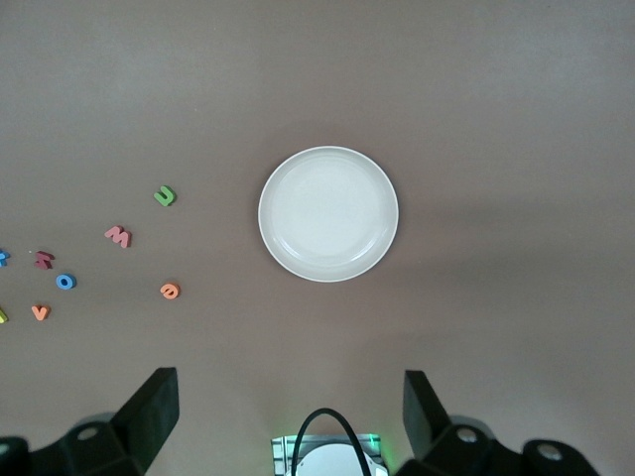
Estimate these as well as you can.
Query: what depth is point (558, 171) at
[cm] Round it. Reply in plain English.
Result: The depth is 55 cm.
Query: Estimate the distance between the camera and point (109, 164). [cm] Round it. Reply in plain English.
Result: It's roughly 55 cm from the lens.
Query: What is the distance between the camera and point (339, 248), in cm? Round it. Reply in plain English.
Result: Approximately 58 cm.
Query: Assess if point (91, 232) is at a larger distance from the camera than point (190, 16). (yes/no)
Result: Yes.
Query: Does point (184, 141) lie beyond 80 cm of the camera? (yes/no)
Result: No.
Query: i need the depth for point (347, 125)
[cm] Round it. Reply in plain English.
Result: It's about 53 cm away.
Query: What's the 3D distance point (339, 248) to point (184, 141), in cm? Round it. Reply in plain English.
Result: That's roughly 27 cm.
